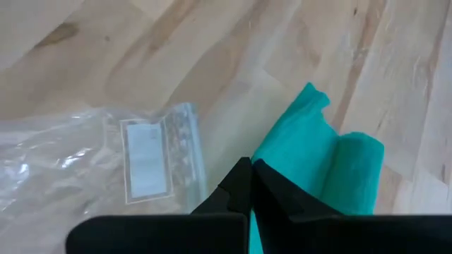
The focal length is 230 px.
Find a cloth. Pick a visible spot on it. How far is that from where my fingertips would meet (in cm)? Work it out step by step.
Where the fingertips would meet: at (252, 166), depth ≈ 10.9 cm
Cloth: at (330, 162), depth ≈ 18.2 cm
Forward = object depth − fingertip depth = 18.2 − 10.9 = 7.3 cm
Right of the fingertips ≈ 7.0 cm
Down from the fingertips ≈ 1.0 cm
Distance = √(forward² + right² + down²) = √(7.3² + 7.0² + 1.0²) = 10.2 cm
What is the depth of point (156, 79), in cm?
16.2
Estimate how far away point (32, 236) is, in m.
0.118
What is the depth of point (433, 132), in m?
0.234
